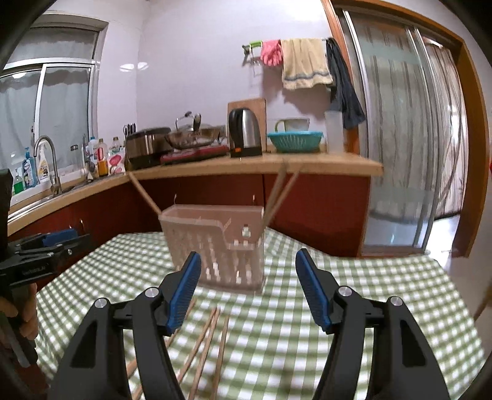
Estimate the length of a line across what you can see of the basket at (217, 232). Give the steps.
True size: about 15.4 cm
Opposite edges: (210, 288), (212, 205)
Size in the image = sqrt((212 - 210)^2 + (288 - 205)^2) = 83 px
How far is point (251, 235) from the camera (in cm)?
32.1
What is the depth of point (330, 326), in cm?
6.0
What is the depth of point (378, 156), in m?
1.088
